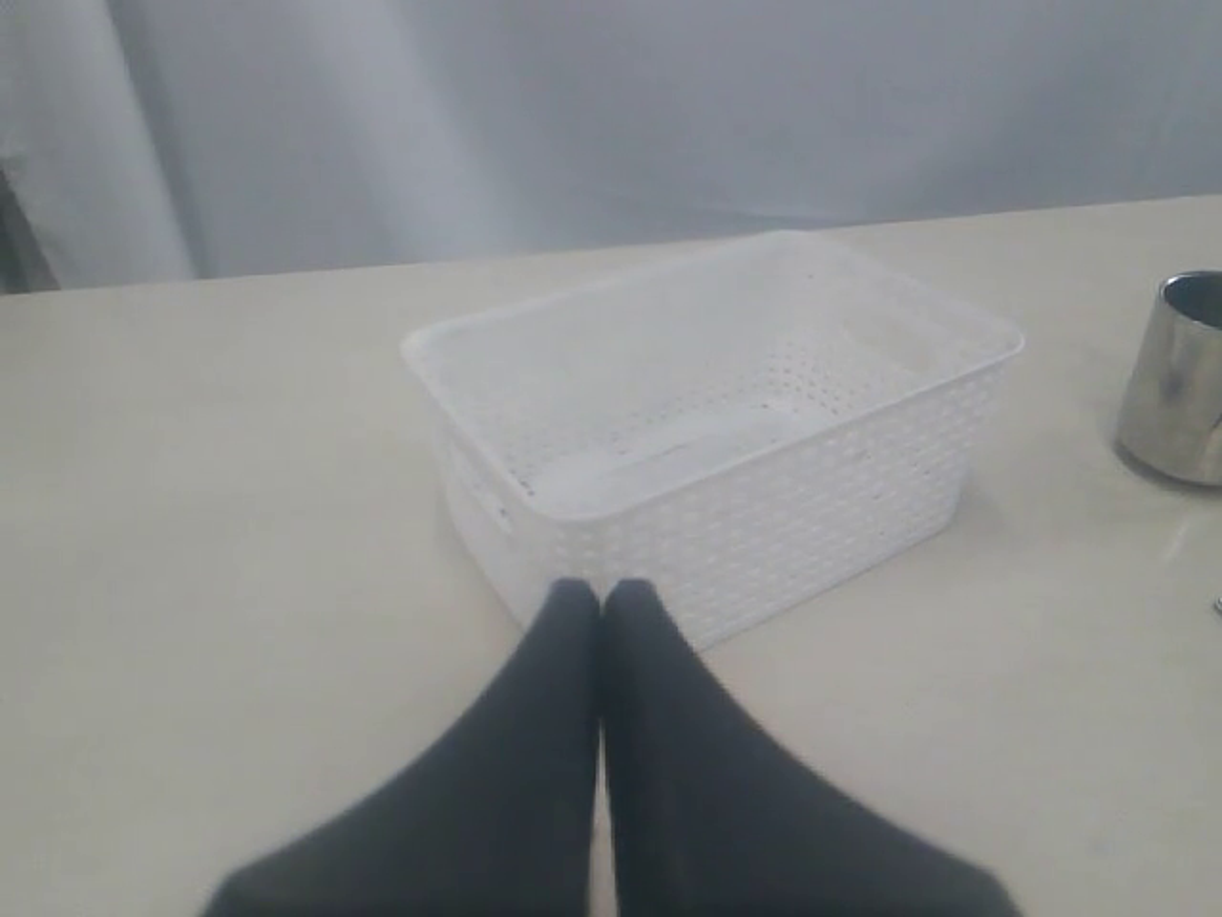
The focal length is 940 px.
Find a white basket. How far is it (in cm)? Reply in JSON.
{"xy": [732, 425], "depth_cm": 51.1}
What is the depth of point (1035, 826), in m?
0.305
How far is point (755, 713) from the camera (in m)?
0.346
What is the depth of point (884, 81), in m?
0.804
